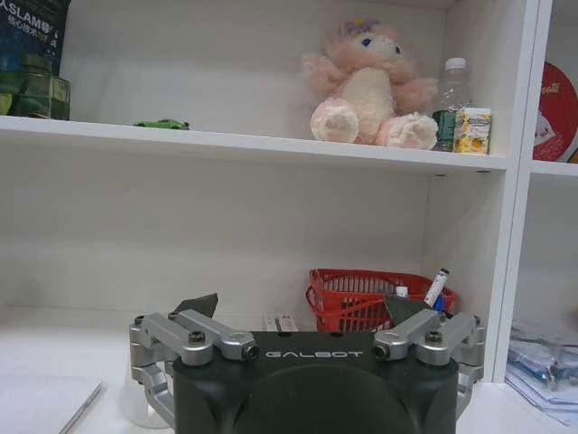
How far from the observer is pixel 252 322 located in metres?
0.726

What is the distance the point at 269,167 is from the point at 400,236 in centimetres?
31.7

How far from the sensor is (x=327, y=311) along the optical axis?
0.592 m

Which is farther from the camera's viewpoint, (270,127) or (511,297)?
(270,127)

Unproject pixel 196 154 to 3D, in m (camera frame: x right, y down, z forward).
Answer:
(-0.155, -0.116, 0.621)

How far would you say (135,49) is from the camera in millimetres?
696

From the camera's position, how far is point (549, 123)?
2.253 ft

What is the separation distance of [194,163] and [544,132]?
0.696 meters

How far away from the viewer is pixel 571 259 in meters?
0.797

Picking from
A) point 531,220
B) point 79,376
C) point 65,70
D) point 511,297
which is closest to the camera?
point 79,376

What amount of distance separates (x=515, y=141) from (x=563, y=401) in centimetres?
37.1

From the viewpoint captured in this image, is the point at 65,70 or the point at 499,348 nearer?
the point at 499,348

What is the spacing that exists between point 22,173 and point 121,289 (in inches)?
12.02

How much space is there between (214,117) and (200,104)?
3.9 cm

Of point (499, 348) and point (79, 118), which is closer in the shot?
point (499, 348)

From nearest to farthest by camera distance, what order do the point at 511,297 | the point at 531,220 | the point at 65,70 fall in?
1. the point at 511,297
2. the point at 65,70
3. the point at 531,220

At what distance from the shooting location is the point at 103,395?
441mm

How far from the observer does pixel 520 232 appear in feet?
1.737

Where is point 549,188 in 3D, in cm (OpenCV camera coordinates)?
(58.6, -7.0, 77.5)

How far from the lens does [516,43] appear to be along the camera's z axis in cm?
51.7

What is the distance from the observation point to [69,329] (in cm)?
62.5

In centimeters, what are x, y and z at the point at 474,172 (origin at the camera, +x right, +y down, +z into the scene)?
(32.1, -8.1, 59.4)

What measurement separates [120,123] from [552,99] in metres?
0.854
